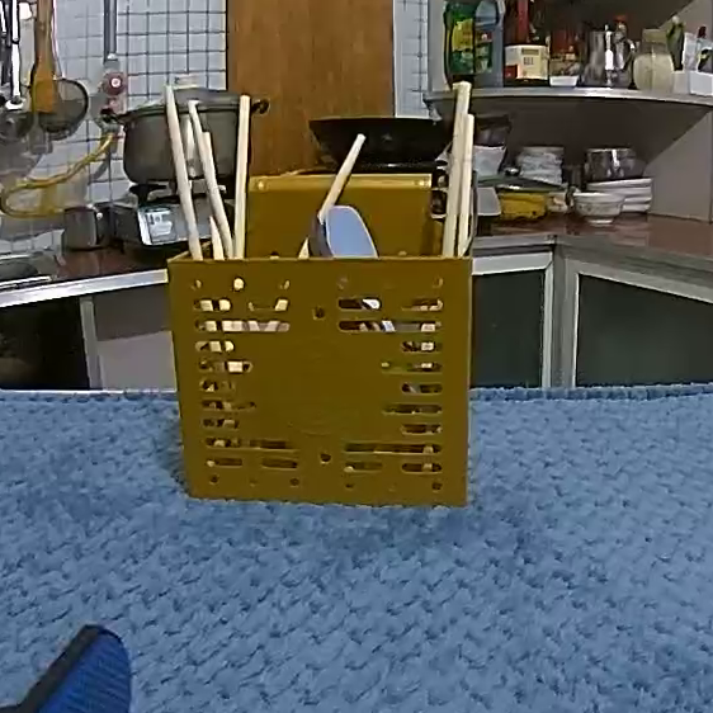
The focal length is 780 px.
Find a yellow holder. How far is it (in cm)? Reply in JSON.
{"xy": [326, 373], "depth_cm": 38.3}
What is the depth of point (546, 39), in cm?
181.0
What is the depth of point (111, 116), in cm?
122.7
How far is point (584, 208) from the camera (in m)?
1.774
